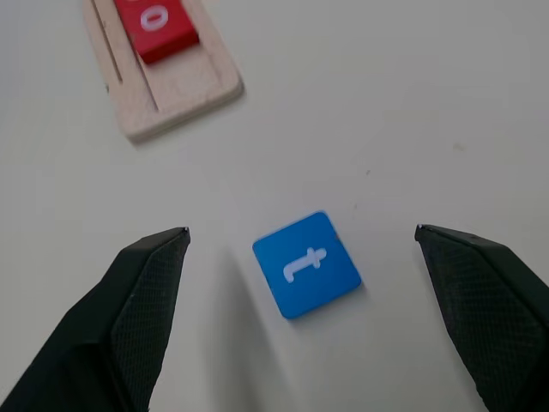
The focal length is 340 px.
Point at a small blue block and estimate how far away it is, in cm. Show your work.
Location: (305, 263)
Edges: (288, 226), (324, 303)
Size in pixels = √((324 - 288)² + (303 - 226)²) = 85 px
Physical size ≈ 3.0 cm
Depth = focal length · physical size / size in pixels = 340 · 3.0 / 85 = 12.0 cm
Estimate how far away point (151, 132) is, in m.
0.166
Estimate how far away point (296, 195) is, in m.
0.143
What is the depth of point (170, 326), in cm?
8.7
